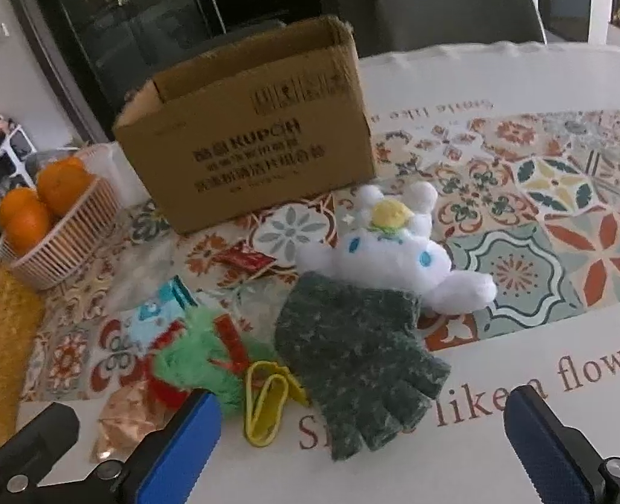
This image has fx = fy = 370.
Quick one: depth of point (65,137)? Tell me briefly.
It's about 60.1 in away.

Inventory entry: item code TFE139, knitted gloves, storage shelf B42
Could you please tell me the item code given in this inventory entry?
The item code in the entry is TFE139.

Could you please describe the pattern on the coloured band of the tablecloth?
It has a patchwork of decorative tiles with floral and geometric motifs in muted reds, greens, yellows and white.

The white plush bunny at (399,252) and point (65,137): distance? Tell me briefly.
Approximately 76.0 in.

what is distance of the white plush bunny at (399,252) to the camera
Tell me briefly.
The camera is 9.4 in from the white plush bunny at (399,252).

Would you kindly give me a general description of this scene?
A gripper is reaching over a table covered with a decorated cloth. Several small items, including a soft toy and a fingerless glove, lie in the middle, with an open cardboard box behind them. A basket of orange fruit sits off to the left.

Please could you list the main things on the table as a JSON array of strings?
["cardboard box", "basket of orange fruit", "white plush toy", "dark green fingerless glove", "fuzzy green and red item", "yellow looped item", "small red wrapper", "blue packet", "shiny pink-gold wrapper"]

